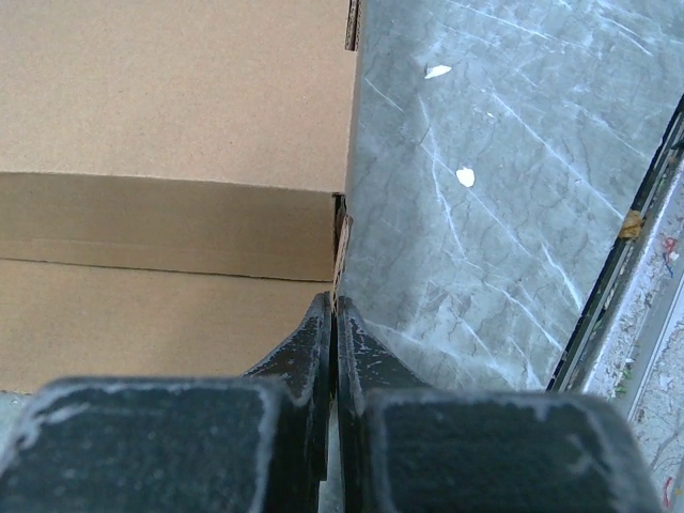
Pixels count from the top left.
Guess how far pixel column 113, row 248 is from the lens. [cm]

16.3

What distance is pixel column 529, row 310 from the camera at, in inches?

6.9

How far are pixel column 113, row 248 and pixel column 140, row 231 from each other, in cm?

2.1

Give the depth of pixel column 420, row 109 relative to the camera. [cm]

21.9

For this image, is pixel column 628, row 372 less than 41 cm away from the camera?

yes

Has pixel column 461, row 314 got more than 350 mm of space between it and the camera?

no

